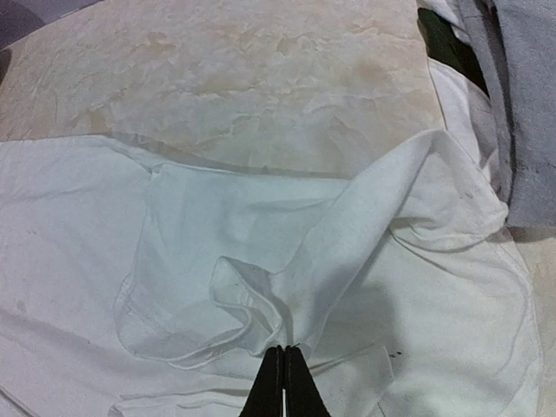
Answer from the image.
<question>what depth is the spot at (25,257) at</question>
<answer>It's about 0.195 metres away.</answer>
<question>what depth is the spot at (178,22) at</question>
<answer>It's about 0.241 metres away.</answer>
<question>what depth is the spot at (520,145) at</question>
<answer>It's about 0.111 metres away.</answer>
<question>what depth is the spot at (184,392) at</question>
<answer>It's about 0.155 metres away.</answer>
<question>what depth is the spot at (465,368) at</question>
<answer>It's about 0.140 metres away.</answer>
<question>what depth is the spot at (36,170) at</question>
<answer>It's about 0.219 metres away.</answer>
